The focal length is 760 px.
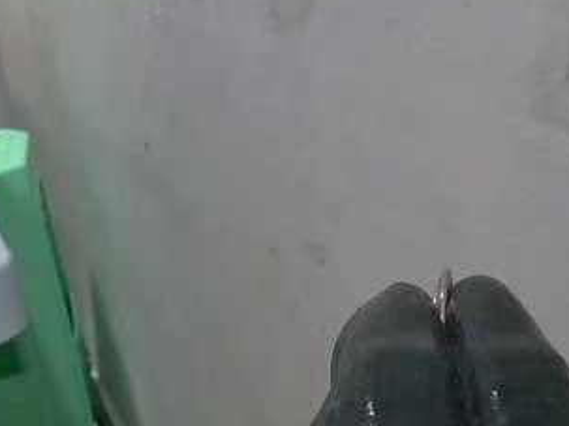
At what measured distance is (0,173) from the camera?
99.1 centimetres

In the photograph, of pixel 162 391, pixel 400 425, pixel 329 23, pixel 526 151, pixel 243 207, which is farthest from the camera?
pixel 162 391

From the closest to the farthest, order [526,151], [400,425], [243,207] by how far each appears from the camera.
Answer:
[400,425] < [526,151] < [243,207]

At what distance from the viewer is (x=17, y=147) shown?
1081 millimetres

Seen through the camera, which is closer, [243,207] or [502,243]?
[502,243]

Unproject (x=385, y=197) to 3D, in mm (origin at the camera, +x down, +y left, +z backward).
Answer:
(-8, -56, -414)

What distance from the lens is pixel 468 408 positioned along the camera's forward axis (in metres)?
0.068

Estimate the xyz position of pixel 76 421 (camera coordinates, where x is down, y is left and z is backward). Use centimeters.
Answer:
(29.7, 29.4, -109.9)

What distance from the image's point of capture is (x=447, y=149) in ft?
1.166

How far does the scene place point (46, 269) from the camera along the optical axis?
1036 mm

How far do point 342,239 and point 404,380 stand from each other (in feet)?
1.313

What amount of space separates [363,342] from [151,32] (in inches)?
28.67

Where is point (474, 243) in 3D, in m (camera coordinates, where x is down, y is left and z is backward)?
(0.014, -0.088, -0.346)

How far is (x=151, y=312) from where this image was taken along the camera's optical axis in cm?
93.3

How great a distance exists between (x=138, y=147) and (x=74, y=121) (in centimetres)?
29.6

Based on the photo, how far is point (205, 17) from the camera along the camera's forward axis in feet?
2.056

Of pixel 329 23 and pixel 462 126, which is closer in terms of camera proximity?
pixel 462 126

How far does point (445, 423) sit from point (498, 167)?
272 mm

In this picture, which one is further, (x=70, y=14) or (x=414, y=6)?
(x=70, y=14)

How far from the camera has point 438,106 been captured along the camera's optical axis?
359mm

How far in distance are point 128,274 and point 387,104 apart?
66.9cm

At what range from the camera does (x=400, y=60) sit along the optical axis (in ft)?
1.254

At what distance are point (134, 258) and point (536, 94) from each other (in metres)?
0.730
